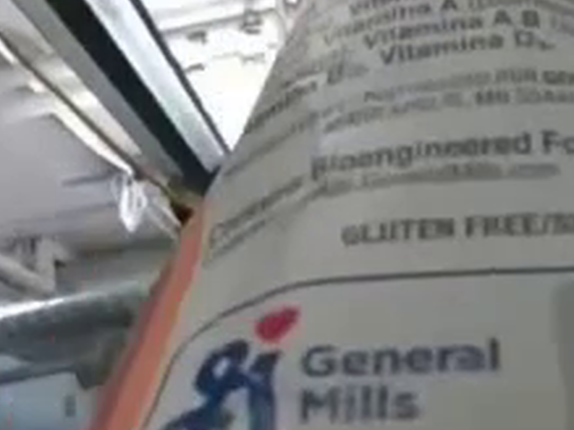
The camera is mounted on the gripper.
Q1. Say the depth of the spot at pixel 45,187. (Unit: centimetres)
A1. I'd say 450.6 centimetres.

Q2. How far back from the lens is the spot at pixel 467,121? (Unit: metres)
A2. I'd say 0.087 metres.

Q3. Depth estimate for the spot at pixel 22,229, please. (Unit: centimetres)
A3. 492.2 centimetres or so.

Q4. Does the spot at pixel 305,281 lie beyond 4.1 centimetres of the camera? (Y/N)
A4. Y.

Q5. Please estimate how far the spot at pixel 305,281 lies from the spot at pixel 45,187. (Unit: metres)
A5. approx 4.592 metres

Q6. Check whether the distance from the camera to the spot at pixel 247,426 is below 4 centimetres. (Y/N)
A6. N.

